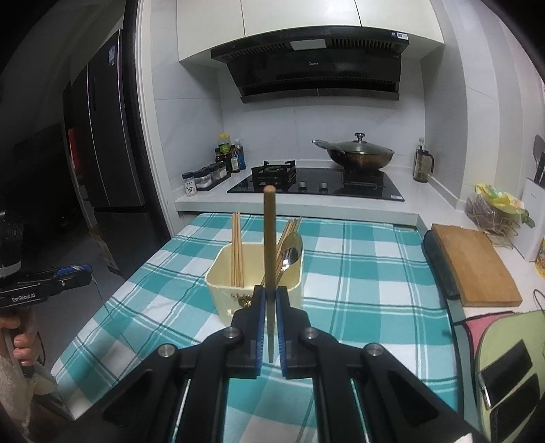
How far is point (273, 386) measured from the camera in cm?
27.9

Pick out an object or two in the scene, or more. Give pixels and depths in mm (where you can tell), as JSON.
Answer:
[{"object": "lidded wok", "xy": [359, 153], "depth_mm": 732}, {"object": "wooden cutting board", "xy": [477, 265]}, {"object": "teal checked cloth", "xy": [368, 272], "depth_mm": 480}, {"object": "stove", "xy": [316, 185], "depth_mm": 879}, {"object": "fridge", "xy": [102, 136], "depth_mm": 815}, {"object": "single wooden chopstick", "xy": [269, 238]}]

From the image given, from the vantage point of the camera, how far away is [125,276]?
154.8 cm

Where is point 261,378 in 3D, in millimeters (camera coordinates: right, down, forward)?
(-14, 240, 293)

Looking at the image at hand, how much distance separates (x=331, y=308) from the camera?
16.05 inches

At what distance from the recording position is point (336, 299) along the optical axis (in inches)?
16.77

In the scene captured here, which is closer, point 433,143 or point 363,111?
point 433,143

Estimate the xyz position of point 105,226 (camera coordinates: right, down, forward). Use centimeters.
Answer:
(-126.8, -7.4, 125.7)

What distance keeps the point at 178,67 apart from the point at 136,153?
19.98 inches

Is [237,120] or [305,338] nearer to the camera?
[305,338]

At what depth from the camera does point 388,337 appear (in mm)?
317

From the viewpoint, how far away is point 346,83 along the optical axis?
81.7 centimetres

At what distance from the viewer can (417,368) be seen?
9.59 inches

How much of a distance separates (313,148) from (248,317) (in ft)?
4.068

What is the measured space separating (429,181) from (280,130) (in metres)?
0.917

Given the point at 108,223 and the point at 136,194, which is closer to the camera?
the point at 136,194

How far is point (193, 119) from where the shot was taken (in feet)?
3.138

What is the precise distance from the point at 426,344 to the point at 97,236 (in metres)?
2.319
